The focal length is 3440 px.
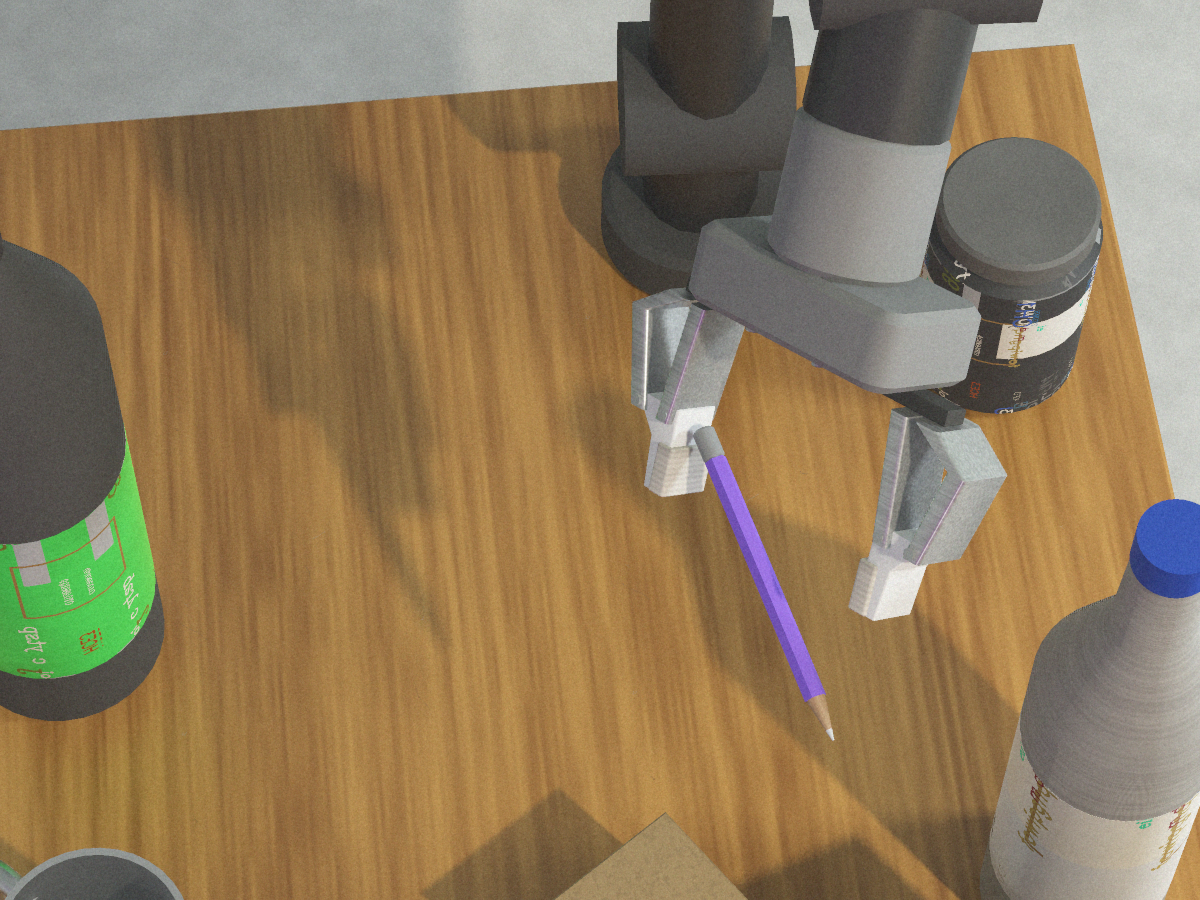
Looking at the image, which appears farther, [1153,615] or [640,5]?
[640,5]

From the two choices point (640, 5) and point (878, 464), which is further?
point (640, 5)

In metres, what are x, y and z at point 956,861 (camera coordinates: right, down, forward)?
(0.150, 0.174, 1.451)

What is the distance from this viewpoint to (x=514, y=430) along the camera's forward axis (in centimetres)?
155.8

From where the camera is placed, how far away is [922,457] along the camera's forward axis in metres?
1.199

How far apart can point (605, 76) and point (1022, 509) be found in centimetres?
108.5

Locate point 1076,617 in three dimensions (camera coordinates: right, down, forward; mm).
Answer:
(177, 62, 1277)

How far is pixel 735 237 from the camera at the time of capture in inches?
48.21

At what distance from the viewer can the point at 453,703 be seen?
4.879 feet

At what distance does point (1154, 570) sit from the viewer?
118.3 cm

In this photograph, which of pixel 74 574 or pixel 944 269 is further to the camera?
pixel 944 269

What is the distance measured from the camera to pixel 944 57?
117.2 centimetres

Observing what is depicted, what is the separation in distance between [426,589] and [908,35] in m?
0.444

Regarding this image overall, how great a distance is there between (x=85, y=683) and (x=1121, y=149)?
4.178 ft

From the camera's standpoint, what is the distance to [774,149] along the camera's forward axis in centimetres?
150.6

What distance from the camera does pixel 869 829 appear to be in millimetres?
1458

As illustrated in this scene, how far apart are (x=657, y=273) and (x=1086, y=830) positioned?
0.382 meters
